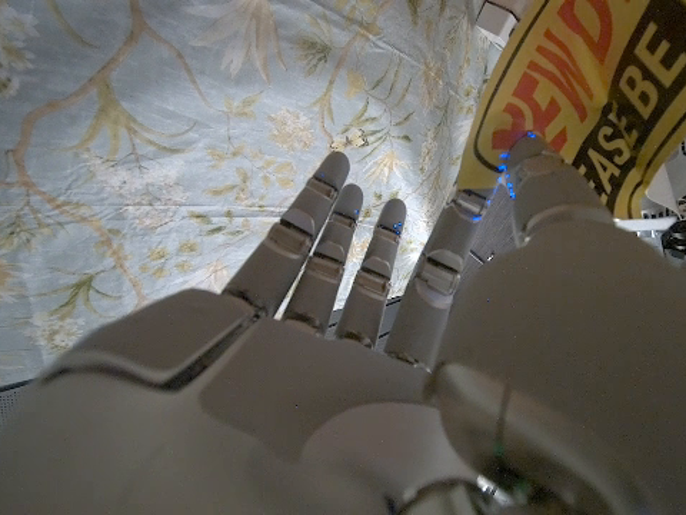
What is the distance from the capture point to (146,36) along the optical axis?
39.9cm

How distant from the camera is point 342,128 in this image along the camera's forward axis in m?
0.600

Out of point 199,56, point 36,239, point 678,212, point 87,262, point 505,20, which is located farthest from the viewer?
point 505,20

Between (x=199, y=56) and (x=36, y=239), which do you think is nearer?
(x=199, y=56)

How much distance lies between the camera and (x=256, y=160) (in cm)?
56.9

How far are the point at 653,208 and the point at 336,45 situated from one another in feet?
1.491

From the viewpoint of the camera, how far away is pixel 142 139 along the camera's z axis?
1.513 feet

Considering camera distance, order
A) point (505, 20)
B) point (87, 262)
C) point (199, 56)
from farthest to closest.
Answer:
point (505, 20) > point (87, 262) > point (199, 56)

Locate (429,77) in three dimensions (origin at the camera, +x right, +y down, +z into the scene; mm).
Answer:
(179, -337, 644)

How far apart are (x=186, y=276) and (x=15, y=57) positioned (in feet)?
1.216

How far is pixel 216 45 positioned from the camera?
16.99 inches

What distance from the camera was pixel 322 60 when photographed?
50.2 cm

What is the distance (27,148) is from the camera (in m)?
0.411

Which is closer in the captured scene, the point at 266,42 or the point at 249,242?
the point at 266,42

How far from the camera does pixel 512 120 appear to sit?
11.0 centimetres

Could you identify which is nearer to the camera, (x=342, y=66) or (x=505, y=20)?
(x=342, y=66)

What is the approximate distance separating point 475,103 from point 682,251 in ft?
2.358

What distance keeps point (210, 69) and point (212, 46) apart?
0.081 ft

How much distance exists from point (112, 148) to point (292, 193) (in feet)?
0.944

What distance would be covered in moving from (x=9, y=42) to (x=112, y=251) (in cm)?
27.3

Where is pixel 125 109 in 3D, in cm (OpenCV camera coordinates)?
(-26.7, -16.9, 42.9)

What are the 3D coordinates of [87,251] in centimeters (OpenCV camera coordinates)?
(-39.0, -0.8, 53.3)

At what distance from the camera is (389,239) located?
162mm
